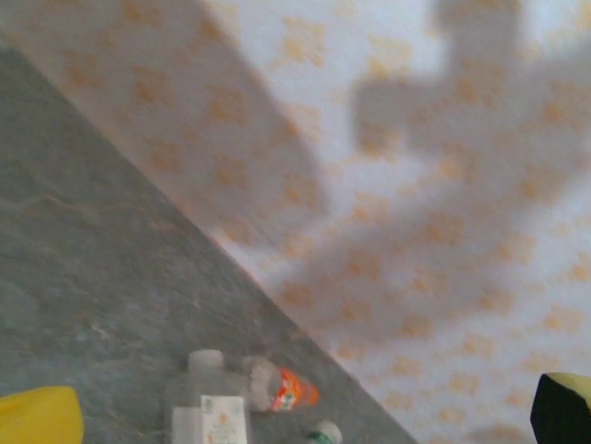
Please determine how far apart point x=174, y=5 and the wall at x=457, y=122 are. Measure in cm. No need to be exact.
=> It's about 33 centimeters.
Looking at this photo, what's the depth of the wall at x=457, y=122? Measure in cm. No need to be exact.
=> Estimated at 50 centimeters.
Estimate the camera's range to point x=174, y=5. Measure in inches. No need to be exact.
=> The depth is 20 inches.
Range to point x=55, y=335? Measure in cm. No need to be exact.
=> The depth is 45 centimeters.
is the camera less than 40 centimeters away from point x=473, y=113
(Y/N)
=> N
